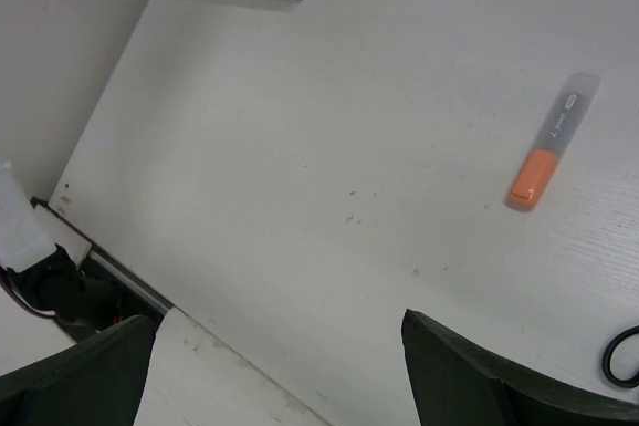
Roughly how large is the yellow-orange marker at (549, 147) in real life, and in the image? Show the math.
Real span ~ 12.6 cm
Opposite edges: (518, 207), (588, 73)
Span in pixels = sqrt((588 - 518)**2 + (207 - 73)**2) = 151 px
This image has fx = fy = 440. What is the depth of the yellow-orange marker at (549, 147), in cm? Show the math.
Depth = focal length * real span / span in pixels = 440 * 12.6 / 151 = 36.7 cm
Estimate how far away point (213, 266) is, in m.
0.519
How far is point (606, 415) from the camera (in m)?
0.059
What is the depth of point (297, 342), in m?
0.440
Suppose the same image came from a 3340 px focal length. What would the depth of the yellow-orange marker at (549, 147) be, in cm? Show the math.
Depth = focal length * real span / span in pixels = 3340 * 12.6 / 151 = 278.7 cm
